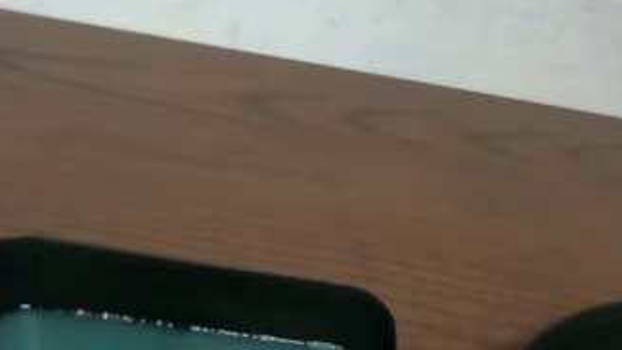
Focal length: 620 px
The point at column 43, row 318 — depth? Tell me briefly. Looks like 12.0in.
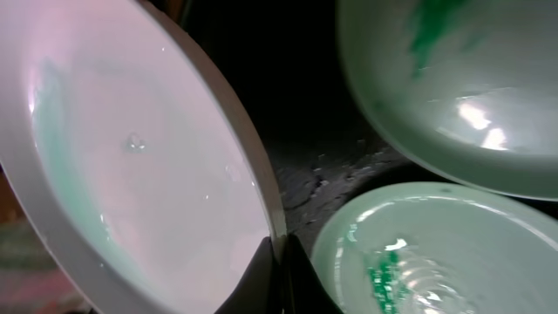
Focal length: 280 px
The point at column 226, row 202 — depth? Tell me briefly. Looks like 4.8in.
